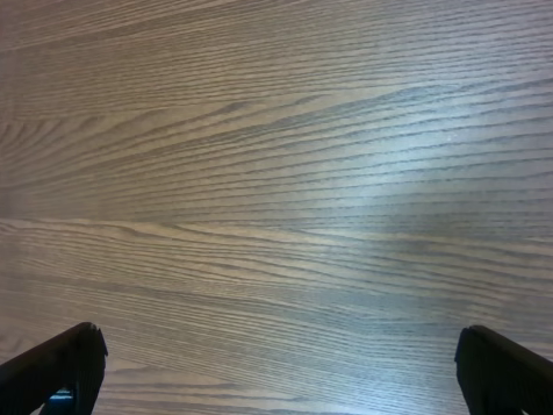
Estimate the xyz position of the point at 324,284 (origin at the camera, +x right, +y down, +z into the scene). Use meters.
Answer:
(0.044, 0.070, 0.344)

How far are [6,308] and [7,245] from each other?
0.290 ft

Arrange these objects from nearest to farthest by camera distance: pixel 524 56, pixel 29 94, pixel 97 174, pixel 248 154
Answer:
pixel 524 56 < pixel 248 154 < pixel 97 174 < pixel 29 94

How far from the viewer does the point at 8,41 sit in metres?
0.47

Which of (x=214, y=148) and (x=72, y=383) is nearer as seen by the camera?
(x=72, y=383)

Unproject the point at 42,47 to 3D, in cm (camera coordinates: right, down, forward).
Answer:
(-28.1, -19.3, 45.0)

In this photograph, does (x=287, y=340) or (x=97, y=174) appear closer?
(x=287, y=340)

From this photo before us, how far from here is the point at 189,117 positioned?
1.254 ft

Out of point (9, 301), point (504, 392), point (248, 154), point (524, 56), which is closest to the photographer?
point (504, 392)

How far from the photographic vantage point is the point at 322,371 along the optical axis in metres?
0.35

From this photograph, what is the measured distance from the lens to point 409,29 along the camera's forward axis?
11.85 inches

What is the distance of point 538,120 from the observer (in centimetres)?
27.4

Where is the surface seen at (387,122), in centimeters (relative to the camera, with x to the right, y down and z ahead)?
(9.3, -7.1, 31.3)

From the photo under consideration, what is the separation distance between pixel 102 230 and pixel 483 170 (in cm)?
39.5

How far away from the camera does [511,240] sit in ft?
0.94

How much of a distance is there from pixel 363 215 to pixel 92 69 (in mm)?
341

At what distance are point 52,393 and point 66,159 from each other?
43.7 cm

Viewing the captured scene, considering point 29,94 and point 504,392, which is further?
point 29,94

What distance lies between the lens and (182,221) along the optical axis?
0.40 m

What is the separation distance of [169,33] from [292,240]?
245 mm

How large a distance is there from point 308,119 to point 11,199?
412 millimetres

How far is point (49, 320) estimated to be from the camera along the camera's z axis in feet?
1.59

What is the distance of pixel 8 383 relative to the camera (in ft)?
0.21
